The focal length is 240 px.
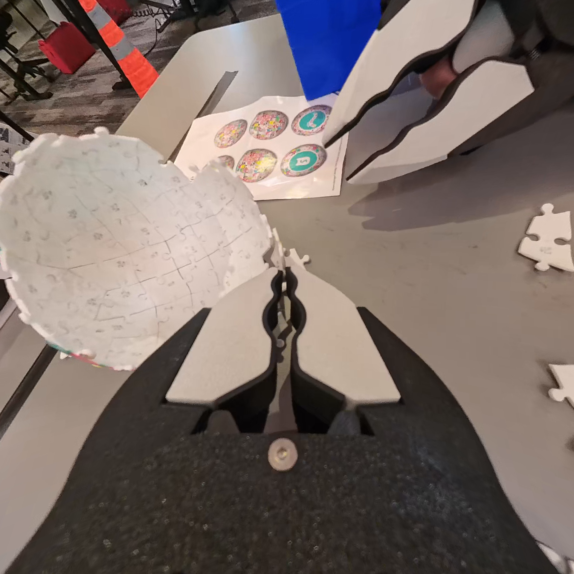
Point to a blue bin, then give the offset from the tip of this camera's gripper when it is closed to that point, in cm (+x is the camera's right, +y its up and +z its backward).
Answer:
[326, 43], offset (3.8, 21.6, -7.9)

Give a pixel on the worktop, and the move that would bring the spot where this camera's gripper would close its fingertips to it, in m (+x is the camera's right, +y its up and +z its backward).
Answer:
(419,310), offset (0.086, -0.024, -0.010)

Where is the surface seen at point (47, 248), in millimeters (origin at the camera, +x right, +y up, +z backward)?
(-132, 21, -133)

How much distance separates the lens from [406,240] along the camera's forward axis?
17.3 centimetres

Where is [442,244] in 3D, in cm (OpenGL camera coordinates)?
(10.6, 2.9, -16.4)

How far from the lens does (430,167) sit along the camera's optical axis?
19.0 centimetres

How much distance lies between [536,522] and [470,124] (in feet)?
0.623

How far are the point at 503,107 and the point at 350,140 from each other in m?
0.126

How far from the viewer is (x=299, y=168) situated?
231mm

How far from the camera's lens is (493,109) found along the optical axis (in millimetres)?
122

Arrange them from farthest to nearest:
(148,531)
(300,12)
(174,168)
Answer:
(300,12) → (174,168) → (148,531)

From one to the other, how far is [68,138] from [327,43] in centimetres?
23.5

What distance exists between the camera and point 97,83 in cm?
244.0

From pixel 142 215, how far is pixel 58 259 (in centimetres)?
5.4

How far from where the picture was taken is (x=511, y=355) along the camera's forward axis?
131 mm

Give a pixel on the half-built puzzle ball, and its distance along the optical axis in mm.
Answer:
[124,242], 169 mm

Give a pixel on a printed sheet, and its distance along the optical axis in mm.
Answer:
(267, 149), 257 mm

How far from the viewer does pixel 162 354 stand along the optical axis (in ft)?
0.247

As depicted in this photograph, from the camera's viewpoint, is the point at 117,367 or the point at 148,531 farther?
the point at 117,367

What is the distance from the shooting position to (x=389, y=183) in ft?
0.643

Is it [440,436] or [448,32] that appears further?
[448,32]
